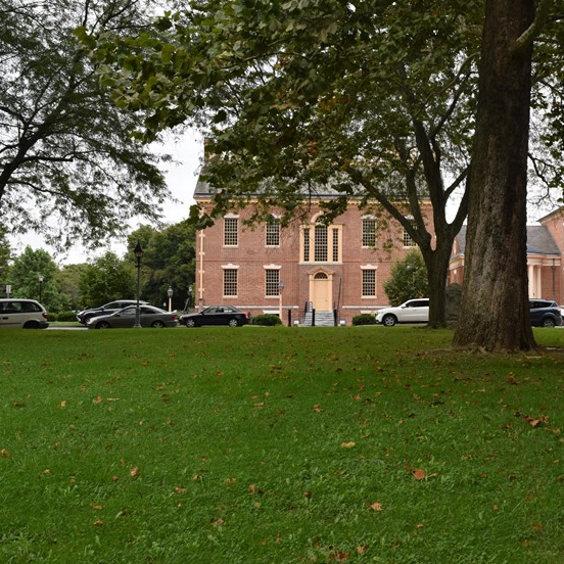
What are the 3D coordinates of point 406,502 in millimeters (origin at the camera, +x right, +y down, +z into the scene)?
(920, 1631, 5063)

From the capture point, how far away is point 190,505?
5.07 m

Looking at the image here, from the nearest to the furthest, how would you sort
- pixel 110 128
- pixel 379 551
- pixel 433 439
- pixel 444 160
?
pixel 379 551, pixel 433 439, pixel 110 128, pixel 444 160

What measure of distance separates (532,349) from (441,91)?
21.9 ft

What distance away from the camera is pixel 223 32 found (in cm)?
783

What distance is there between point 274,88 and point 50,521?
5598 mm

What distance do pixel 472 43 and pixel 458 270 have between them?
4815cm

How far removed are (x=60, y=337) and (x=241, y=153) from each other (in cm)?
1290

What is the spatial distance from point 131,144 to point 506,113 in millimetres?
12849

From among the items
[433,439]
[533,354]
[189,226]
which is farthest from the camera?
[533,354]

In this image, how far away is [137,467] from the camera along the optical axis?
5827mm

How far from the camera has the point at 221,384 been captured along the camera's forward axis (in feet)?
29.7

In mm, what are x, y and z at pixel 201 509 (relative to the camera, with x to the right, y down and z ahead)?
(-580, 1647, 4995)

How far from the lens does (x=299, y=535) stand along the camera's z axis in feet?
15.0

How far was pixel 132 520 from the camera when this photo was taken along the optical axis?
15.9 feet

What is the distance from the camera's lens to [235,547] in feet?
14.5

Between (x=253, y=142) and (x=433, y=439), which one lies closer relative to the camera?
(x=433, y=439)

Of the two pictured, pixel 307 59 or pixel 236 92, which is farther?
pixel 236 92

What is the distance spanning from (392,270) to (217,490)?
44937mm

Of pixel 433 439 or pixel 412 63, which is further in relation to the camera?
pixel 412 63

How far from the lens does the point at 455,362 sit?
1092 cm

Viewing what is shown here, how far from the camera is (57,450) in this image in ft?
20.8

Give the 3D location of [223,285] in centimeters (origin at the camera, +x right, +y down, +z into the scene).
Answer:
(-456, 27, 5328)
